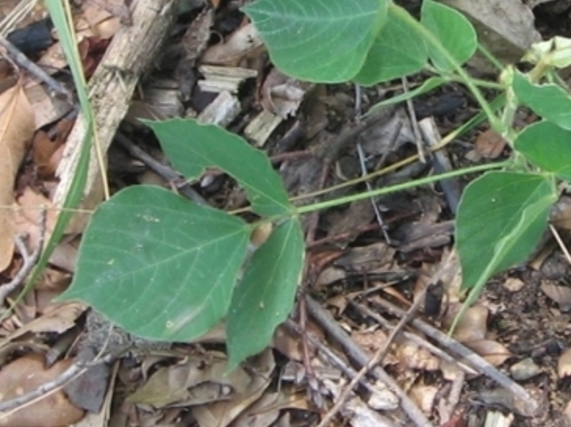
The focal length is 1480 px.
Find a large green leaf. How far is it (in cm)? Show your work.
Position in the image: (158, 263)
Endpoints: (77, 261), (240, 265)
Apparent size = √((240 - 77)² + (265 - 261)²) = 163 px
Real size ≈ 6.7 cm
Depth = focal length × real size / apparent size = 1480 × 6.7 / 163 = 60.8 cm
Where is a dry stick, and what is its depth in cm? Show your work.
Position in the image: (471, 360)
Endpoints: (377, 297), (540, 410)
Apparent size = √((540 - 377)² + (410 - 297)²) = 198 px
Real size ≈ 9.0 cm
Depth = focal length × real size / apparent size = 1480 × 9.0 / 198 = 67.3 cm
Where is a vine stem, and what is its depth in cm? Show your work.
Position in the image: (401, 186)
Endpoints: (298, 211), (510, 161)
Apparent size = √((510 - 298)² + (211 - 161)²) = 218 px
Real size ≈ 9.4 cm
Depth = focal length × real size / apparent size = 1480 × 9.4 / 218 = 63.8 cm
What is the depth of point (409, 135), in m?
0.715
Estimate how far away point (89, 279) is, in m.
0.599
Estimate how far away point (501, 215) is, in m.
0.617
